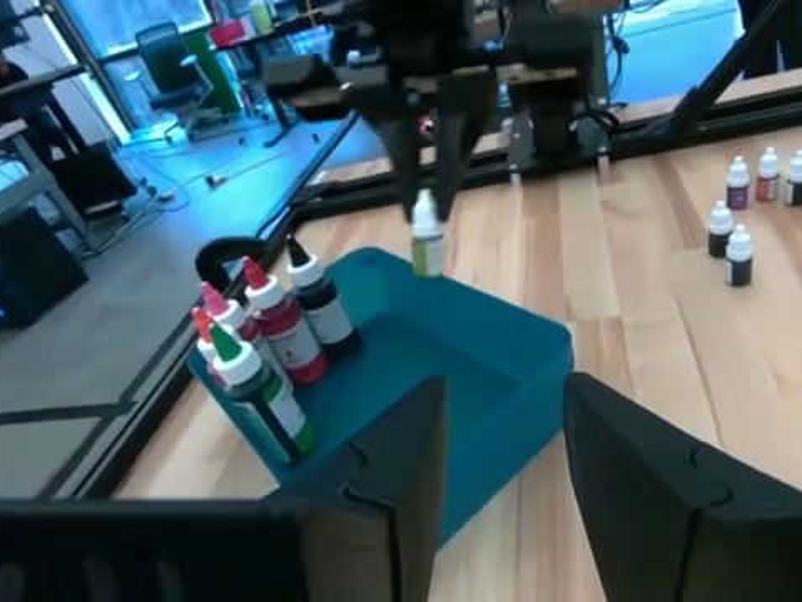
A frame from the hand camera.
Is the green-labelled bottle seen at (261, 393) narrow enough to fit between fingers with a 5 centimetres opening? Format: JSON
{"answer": true}
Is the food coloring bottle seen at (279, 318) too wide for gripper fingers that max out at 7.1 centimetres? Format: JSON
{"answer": false}
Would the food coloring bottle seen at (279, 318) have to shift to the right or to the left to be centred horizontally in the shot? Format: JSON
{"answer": "right"}
